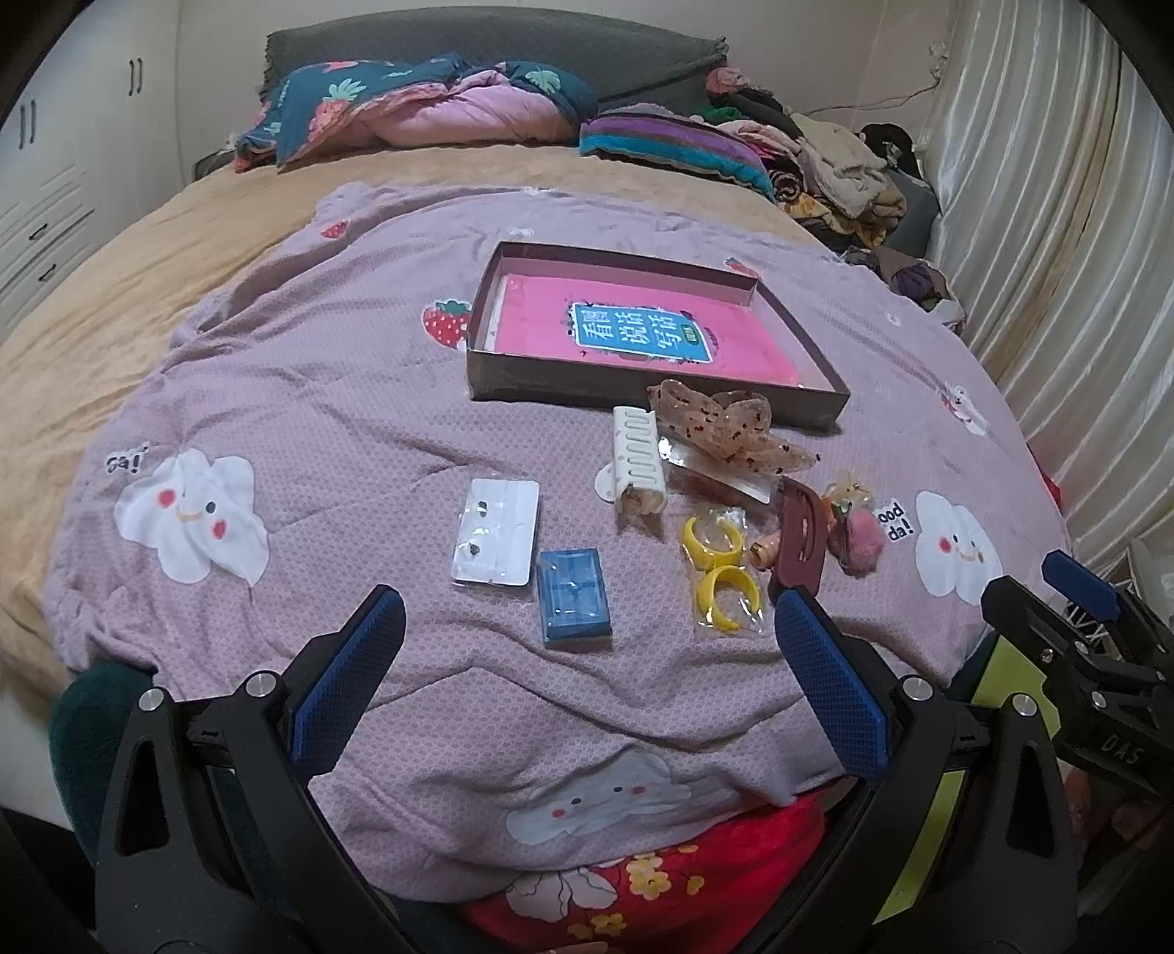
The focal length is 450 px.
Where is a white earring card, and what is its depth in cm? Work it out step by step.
Location: (494, 532)
Endpoints: (459, 527), (535, 536)
Size in pixels = sqrt((535 - 459)**2 + (536 - 527)**2) = 77 px
Real size ~ 4.1 cm
Distance from the camera = focal length * real size / size in pixels = 450 * 4.1 / 77 = 24.0 cm
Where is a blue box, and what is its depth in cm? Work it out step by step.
Location: (575, 596)
Endpoints: (538, 602), (606, 594)
Size in pixels = sqrt((606 - 538)**2 + (602 - 594)**2) = 68 px
Real size ~ 3.1 cm
Distance from the camera = focal length * real size / size in pixels = 450 * 3.1 / 68 = 20.5 cm
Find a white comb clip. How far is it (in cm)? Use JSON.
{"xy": [640, 458], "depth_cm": 25.1}
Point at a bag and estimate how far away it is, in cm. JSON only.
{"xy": [720, 564], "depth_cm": 23.8}
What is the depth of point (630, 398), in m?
0.31
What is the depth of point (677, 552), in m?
0.25
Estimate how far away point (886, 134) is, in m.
1.36
